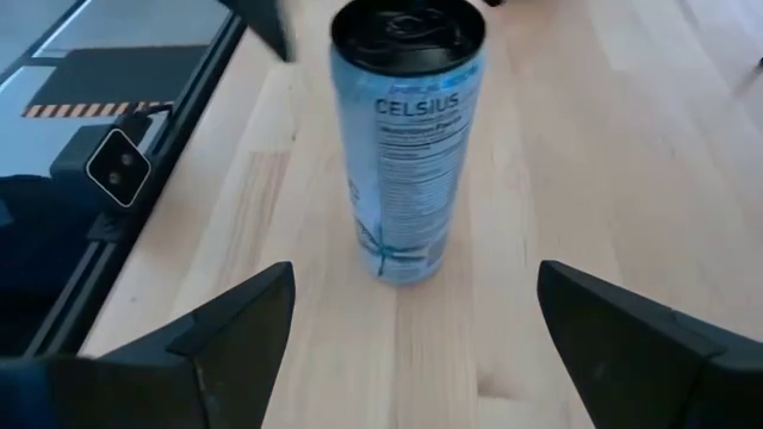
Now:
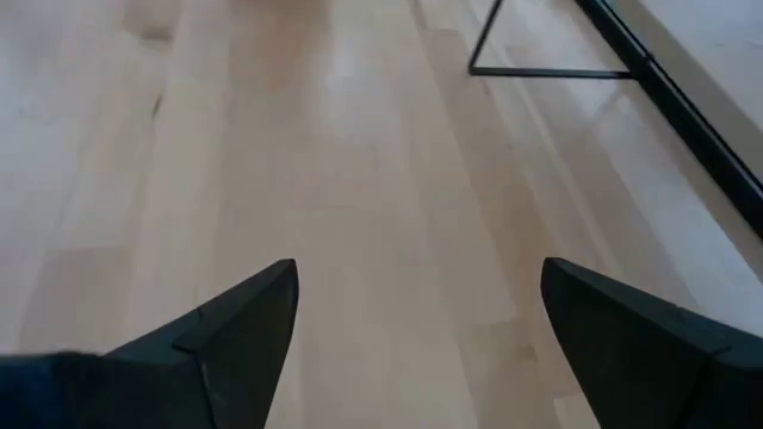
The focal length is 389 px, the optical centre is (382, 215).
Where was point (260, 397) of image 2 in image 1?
on the gripper
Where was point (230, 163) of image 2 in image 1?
[533, 141]
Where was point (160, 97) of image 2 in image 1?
hidden
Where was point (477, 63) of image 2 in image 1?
out of view
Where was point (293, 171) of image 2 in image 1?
[592, 150]
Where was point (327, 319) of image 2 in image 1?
[656, 286]
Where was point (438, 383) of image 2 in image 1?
out of view
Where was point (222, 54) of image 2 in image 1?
[502, 48]
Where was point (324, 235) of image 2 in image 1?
[636, 210]
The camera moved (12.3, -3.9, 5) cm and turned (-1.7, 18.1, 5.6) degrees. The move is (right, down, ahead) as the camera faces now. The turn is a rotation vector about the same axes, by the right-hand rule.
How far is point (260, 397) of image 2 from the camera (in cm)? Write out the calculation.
Same point in image 1: it moves with the camera, so can't triangulate
Depth ≈ 8.2 cm
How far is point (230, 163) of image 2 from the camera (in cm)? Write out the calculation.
Same point in image 1: (533, 141)
Lens distortion: small
Without the rotation = (533, 141) rotated by (1.7, -18.1, -5.6) degrees = (396, 126)
Shift in x = 396 − 230 = 166 px
Pixels from centre = 396 − 382 = 14 px
Depth = (focal length × move right − pixels from centre × move ahead) / shift = (389 × 12.3 − 14 × 5) / 166 = (4784.7 − 70) / 166 = 4714.7 / 166 = 28.4 cm
